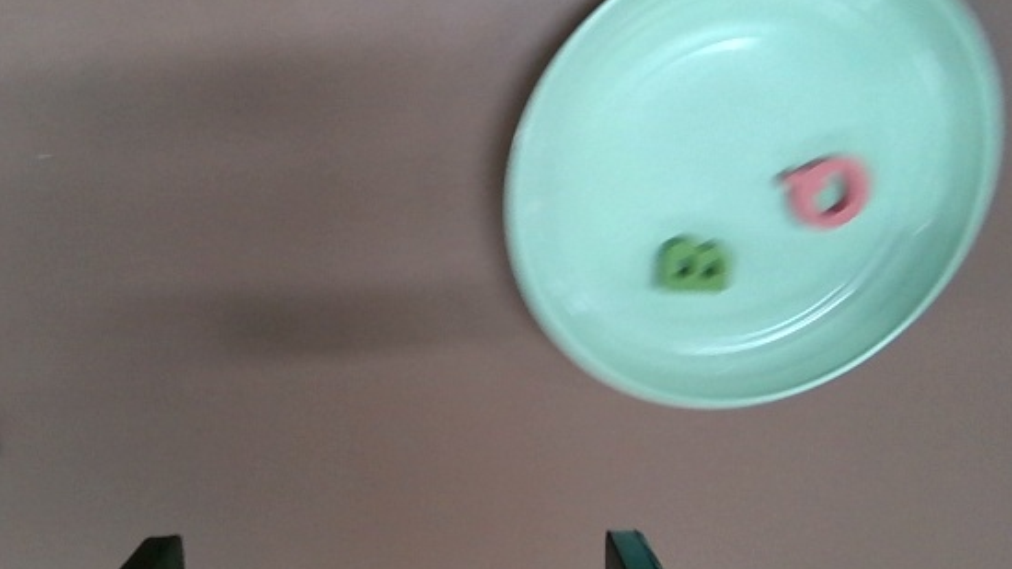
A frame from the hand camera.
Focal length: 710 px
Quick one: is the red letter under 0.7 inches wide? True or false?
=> false
